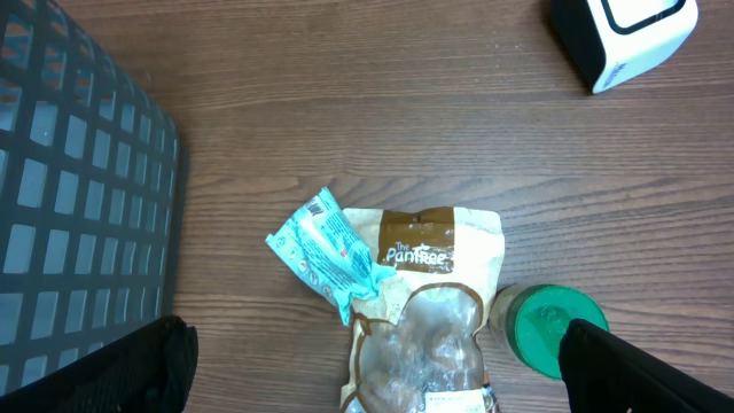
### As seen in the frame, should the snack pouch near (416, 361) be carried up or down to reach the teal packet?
up

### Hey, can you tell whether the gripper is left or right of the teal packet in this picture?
right

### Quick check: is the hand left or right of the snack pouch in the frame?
left

